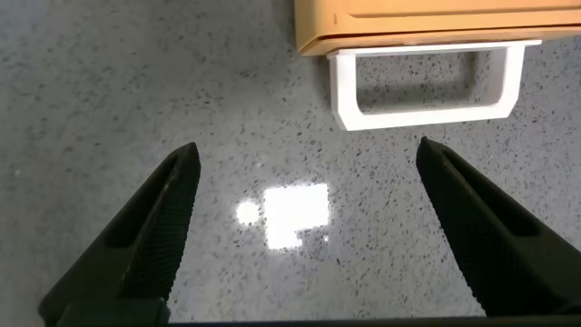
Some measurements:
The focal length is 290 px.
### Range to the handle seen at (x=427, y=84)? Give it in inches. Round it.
~10 inches

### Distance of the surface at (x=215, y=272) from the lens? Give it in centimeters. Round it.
~27 centimeters

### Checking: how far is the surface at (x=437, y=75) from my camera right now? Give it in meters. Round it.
~0.26 meters

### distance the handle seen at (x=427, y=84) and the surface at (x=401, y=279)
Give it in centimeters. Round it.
~19 centimeters

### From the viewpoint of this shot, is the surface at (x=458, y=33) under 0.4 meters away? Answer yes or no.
yes

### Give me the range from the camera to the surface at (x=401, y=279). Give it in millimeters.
~300 millimeters

